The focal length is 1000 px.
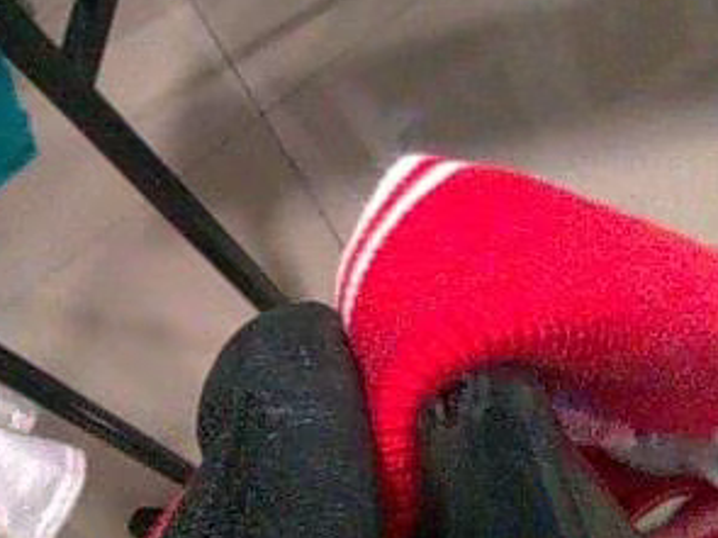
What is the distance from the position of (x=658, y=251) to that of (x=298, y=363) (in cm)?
3.4

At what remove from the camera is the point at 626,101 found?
1.04m

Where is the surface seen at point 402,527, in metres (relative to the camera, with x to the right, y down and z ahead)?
(0.003, 0.019, 0.071)

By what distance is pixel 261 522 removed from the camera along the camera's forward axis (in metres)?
0.06

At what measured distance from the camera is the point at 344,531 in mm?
62

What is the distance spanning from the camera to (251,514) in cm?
6.4

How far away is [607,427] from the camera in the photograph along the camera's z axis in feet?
0.29

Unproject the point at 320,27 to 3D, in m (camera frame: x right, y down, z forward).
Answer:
(-0.054, -0.316, 1.298)

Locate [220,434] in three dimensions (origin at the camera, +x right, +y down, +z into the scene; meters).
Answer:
(-0.010, 0.012, 0.071)

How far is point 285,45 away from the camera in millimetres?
1316

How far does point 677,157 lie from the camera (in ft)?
3.24

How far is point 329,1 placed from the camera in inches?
51.70

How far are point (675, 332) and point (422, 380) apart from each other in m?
0.02

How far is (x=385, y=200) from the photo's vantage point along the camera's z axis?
0.10 metres

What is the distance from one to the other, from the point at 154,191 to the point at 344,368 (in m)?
0.72
